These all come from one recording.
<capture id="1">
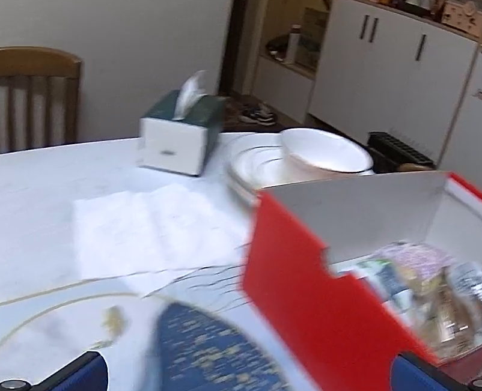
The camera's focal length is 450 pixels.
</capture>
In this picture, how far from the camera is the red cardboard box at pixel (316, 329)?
13 in
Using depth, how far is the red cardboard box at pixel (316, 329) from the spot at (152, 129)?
14 in
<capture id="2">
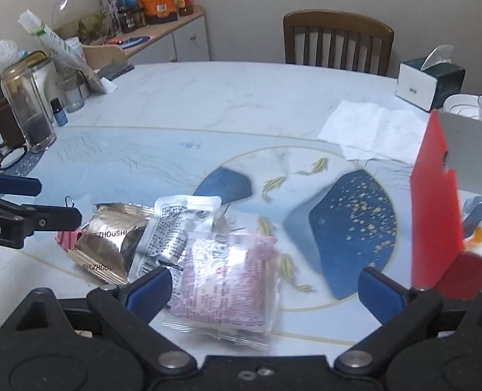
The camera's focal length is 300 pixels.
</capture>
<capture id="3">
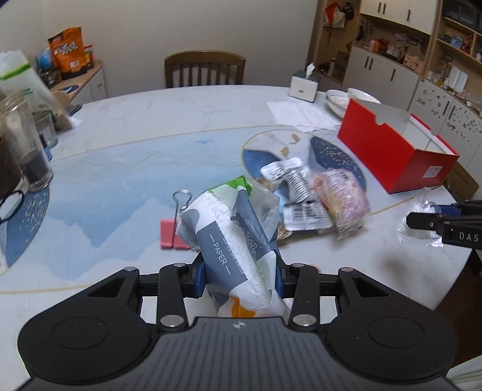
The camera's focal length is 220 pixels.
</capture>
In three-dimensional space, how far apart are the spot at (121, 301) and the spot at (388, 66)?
105 in
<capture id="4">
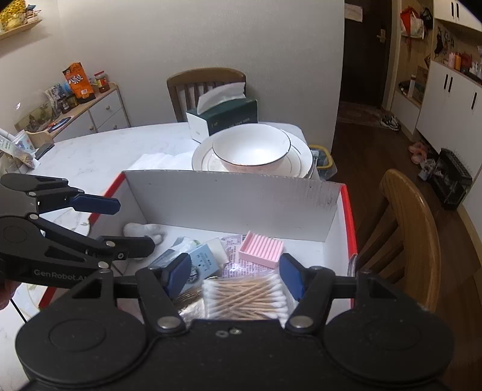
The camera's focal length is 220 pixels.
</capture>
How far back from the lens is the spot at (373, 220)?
18 in
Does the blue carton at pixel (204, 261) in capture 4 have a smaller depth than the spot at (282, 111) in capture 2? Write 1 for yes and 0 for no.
1
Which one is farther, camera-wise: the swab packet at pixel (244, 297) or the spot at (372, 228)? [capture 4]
The spot at (372, 228)
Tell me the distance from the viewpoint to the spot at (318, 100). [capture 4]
42 in
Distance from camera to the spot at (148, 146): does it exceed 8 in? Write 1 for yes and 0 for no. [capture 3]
1
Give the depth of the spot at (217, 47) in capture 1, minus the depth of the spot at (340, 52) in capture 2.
10 in
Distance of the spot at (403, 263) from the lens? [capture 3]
10 in
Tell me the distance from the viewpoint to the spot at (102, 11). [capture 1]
45 in
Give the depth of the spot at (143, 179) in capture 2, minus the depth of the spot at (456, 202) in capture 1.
-3 in
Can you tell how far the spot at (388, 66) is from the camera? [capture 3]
65 in
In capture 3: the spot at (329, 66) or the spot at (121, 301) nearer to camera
The spot at (121, 301)
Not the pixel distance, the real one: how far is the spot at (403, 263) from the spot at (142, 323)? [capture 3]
14 in
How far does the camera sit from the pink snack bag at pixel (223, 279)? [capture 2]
9 in
